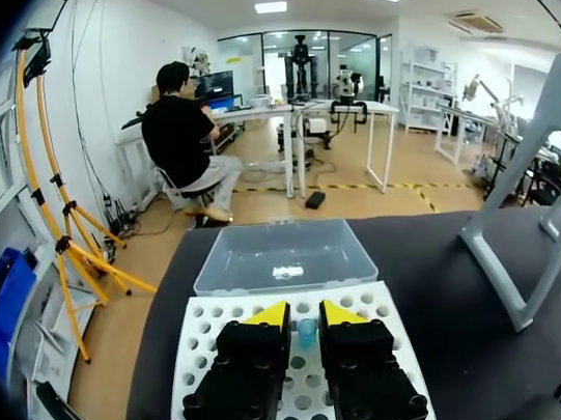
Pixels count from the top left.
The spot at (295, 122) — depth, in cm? About 156.2 cm
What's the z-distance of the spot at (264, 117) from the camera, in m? About 1.433 m
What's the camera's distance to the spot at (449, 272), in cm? About 18.7 cm
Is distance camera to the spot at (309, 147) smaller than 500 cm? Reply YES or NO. YES
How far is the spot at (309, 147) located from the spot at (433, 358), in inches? About 114.2 in
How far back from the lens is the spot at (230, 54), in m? About 4.372 m
